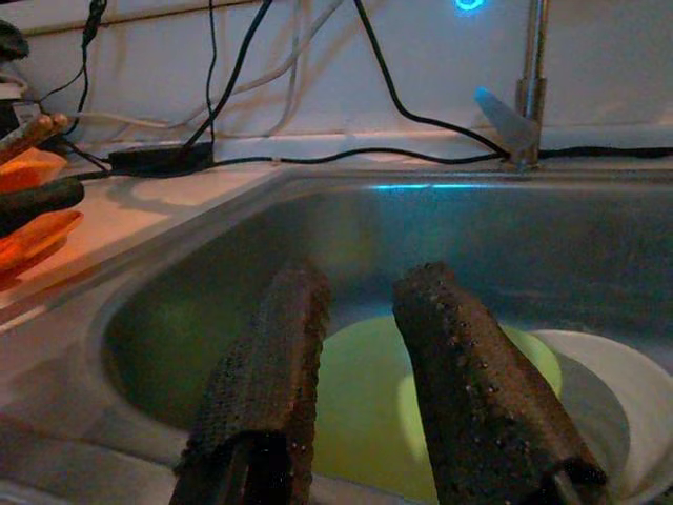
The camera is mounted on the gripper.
Measured from the camera, pixel (78, 19) is 57.8 centimetres away.
Pixel (59, 28) lies at roughly 59.6 centimetres from the camera.
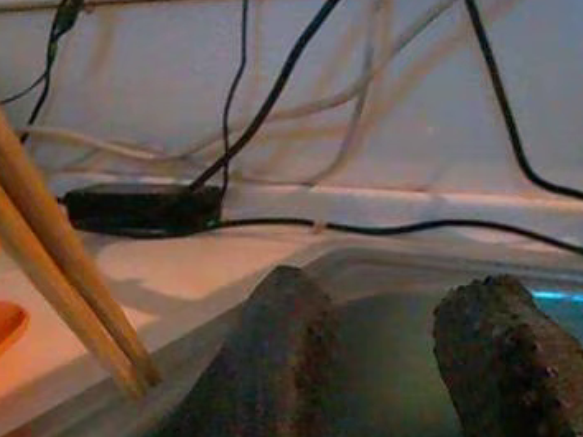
Measured from the camera, pixel (346, 233) is 54.8 centimetres away.
Pixel (443, 43) lies at roughly 47.9 centimetres from the camera.
